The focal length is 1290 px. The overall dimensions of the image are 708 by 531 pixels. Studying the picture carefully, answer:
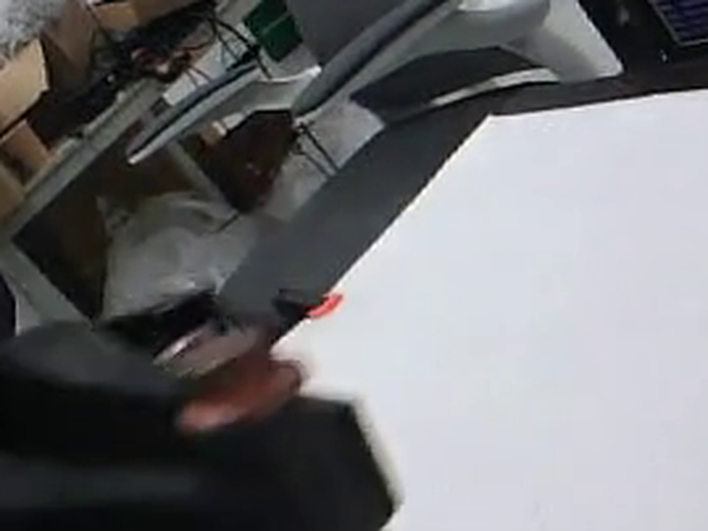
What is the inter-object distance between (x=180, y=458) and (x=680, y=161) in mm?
492

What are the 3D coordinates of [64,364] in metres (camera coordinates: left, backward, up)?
(0.041, -0.180, -0.014)

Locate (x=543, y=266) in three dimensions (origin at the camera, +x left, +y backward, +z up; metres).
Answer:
(-0.090, -0.632, -0.001)

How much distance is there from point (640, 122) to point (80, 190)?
7.844 feet

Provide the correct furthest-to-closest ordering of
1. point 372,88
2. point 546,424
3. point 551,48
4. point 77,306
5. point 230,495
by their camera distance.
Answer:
1. point 77,306
2. point 372,88
3. point 551,48
4. point 546,424
5. point 230,495

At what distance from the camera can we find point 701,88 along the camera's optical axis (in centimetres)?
67.6

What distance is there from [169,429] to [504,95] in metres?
1.588

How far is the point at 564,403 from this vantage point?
0.527 metres

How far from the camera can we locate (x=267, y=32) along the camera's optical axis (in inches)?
98.46

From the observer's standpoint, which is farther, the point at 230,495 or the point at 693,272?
the point at 693,272

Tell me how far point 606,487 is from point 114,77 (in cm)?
210.1

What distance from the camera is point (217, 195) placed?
2.963 meters

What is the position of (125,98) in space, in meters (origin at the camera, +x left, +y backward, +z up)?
(0.427, -2.387, 0.313)

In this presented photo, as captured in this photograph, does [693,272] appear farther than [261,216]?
No

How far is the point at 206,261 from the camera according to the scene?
8.539 ft

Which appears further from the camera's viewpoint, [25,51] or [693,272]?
[25,51]

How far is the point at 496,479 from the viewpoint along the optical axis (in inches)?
20.29

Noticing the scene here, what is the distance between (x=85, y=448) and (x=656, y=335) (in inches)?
15.02

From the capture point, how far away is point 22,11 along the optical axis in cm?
261.3

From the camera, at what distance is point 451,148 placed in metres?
1.724

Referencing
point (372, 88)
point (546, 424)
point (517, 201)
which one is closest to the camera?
point (546, 424)

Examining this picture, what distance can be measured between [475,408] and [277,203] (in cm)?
217.8

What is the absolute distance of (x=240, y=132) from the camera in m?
2.892
